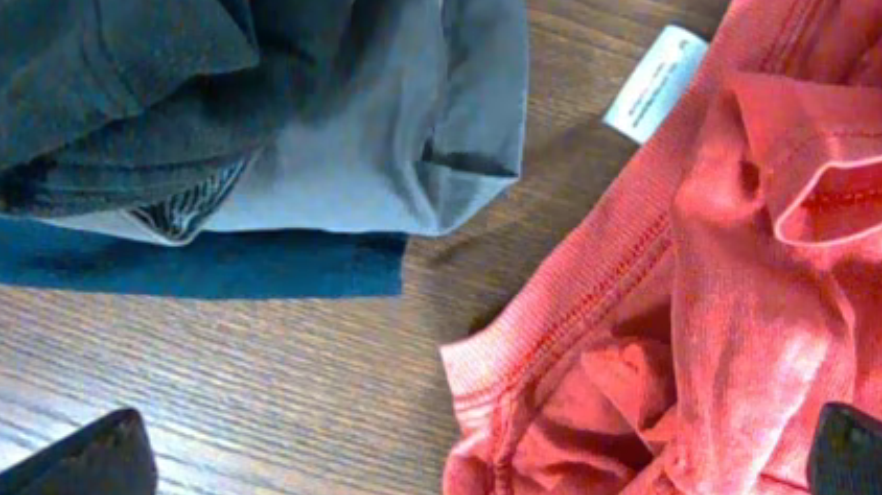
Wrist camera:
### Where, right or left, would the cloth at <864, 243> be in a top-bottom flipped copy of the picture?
Right.

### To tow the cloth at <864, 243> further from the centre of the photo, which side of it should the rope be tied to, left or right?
Right.

